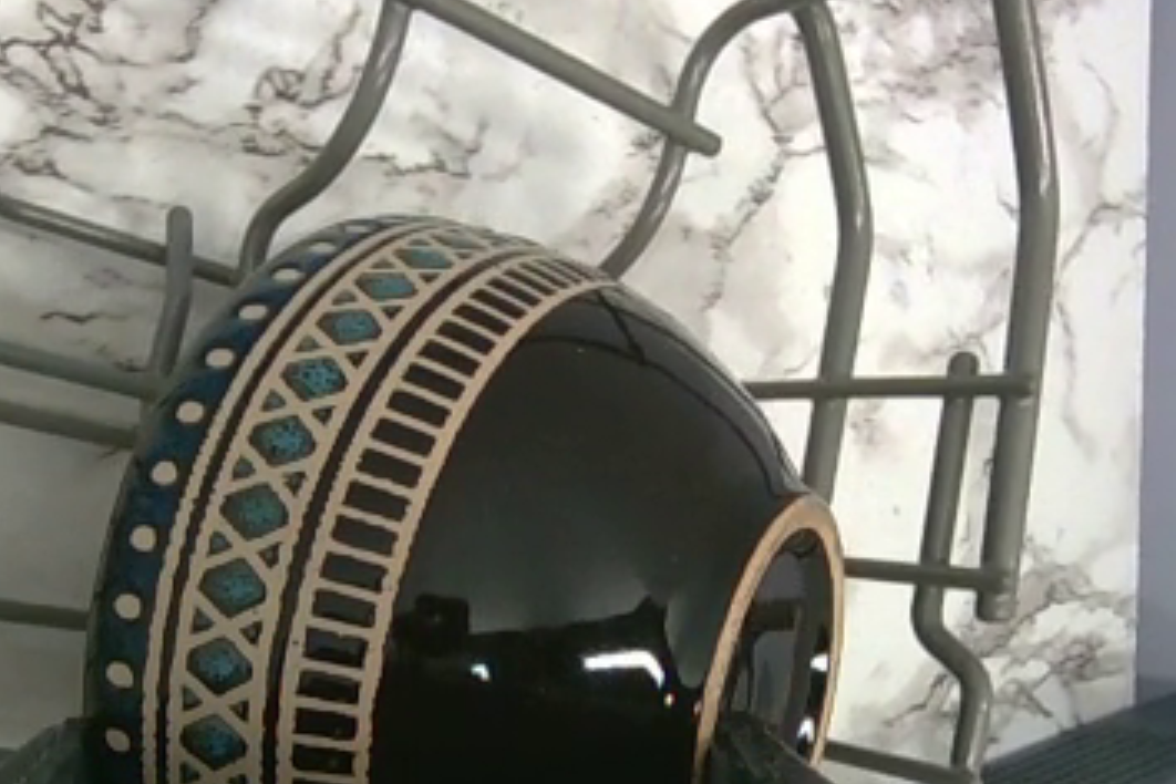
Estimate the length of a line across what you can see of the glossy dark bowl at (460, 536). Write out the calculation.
Actual size ≈ 8.8 cm
Edge pixels: (104, 562), (824, 719)
Size in the image = √((824 − 104)² + (719 − 562)²) = 737 px
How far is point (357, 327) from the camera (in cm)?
13.2
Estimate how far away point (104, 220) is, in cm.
20.6
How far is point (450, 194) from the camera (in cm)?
24.6
